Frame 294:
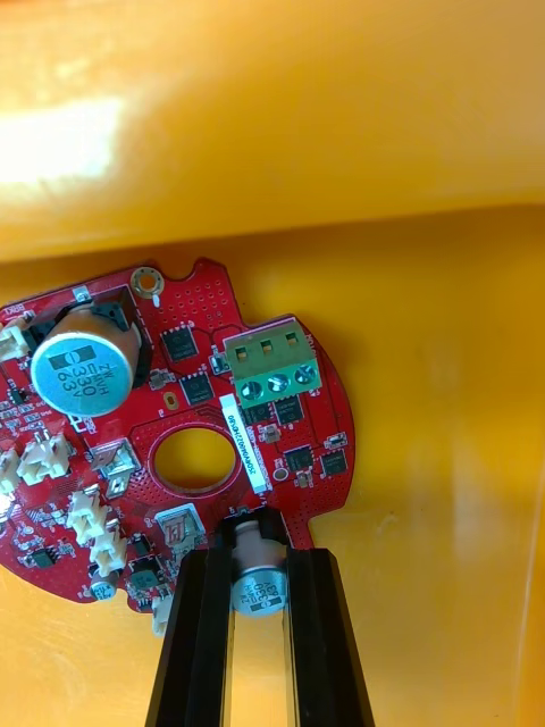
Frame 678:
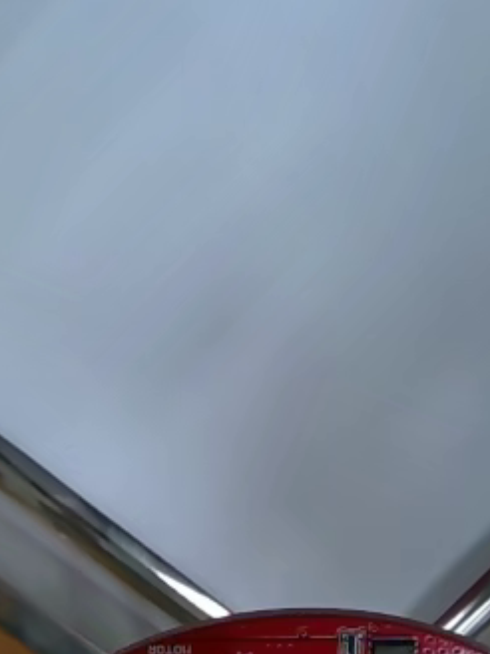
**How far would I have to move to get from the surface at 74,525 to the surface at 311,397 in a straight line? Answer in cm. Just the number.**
6.9

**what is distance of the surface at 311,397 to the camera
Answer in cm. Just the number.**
20.3

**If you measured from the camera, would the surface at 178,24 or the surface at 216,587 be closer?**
surface at 178,24

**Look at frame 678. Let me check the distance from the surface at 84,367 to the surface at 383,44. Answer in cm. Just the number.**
10.3

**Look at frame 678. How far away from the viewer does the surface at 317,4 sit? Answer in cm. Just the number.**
18.1

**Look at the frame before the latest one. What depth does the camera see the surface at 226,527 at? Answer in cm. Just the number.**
11.0

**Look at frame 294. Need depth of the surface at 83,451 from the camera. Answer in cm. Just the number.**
10.0

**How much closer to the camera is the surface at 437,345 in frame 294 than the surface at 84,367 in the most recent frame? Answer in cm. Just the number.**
9.1

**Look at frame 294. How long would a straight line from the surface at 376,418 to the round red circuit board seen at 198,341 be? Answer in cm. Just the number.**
4.6

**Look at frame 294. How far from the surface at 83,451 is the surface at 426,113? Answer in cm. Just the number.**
10.0

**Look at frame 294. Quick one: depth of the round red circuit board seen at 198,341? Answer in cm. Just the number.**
9.7

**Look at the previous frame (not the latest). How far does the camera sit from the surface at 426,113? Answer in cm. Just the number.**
8.4

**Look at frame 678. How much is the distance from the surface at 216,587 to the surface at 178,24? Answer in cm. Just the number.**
14.3

